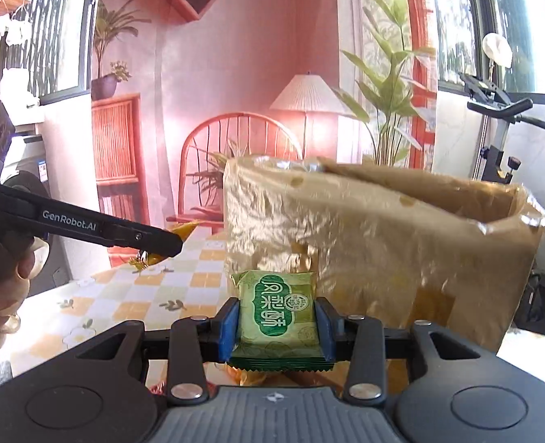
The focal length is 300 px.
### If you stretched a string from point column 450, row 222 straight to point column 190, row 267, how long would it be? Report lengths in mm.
508 mm.

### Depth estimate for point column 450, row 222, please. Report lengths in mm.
156 mm.

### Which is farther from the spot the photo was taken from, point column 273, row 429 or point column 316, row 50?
Point column 316, row 50.

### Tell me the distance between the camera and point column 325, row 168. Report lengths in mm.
440 mm.

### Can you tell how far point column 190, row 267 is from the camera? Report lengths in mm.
580 mm.

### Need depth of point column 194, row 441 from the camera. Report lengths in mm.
41 mm.

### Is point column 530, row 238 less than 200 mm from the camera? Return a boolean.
True

